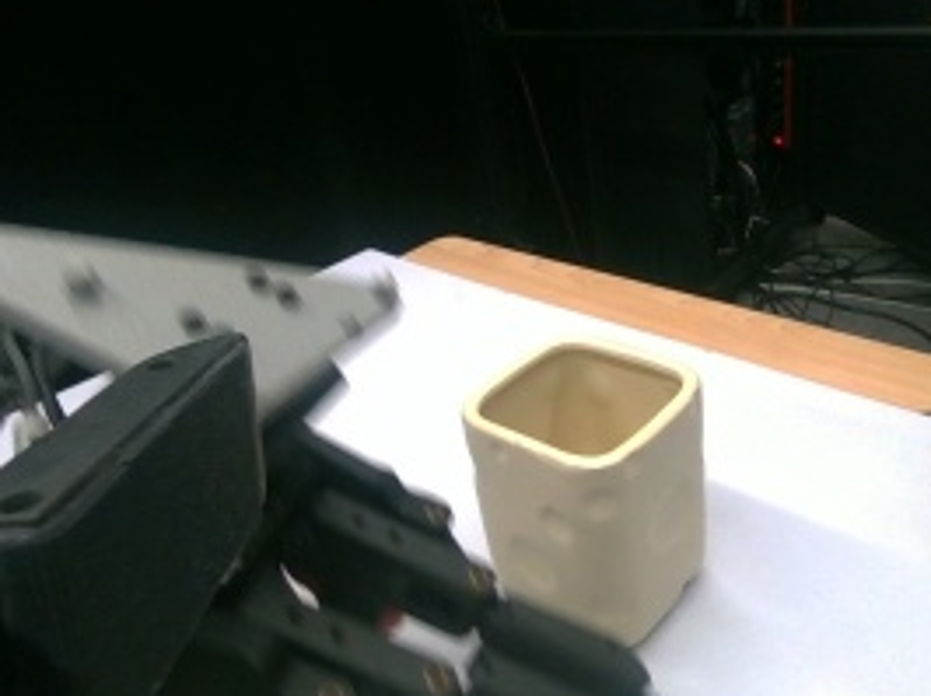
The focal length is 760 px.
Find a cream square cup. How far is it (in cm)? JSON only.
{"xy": [582, 424], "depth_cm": 37.3}
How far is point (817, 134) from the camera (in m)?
2.087
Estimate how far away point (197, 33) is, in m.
1.276
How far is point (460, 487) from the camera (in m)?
0.438
